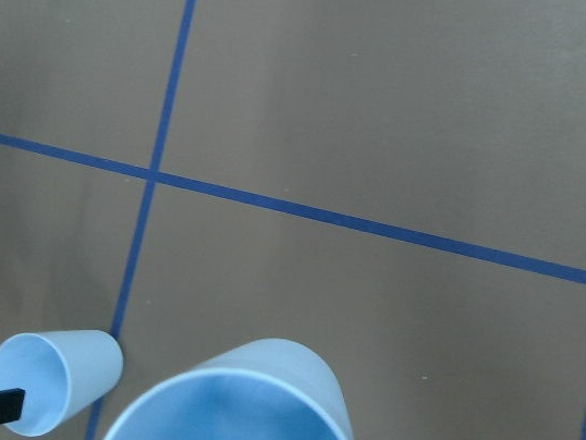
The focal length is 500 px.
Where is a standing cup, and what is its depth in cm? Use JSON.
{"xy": [56, 378], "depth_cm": 44.7}
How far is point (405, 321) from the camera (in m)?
0.399
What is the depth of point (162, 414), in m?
0.187
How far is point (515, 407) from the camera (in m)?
0.375
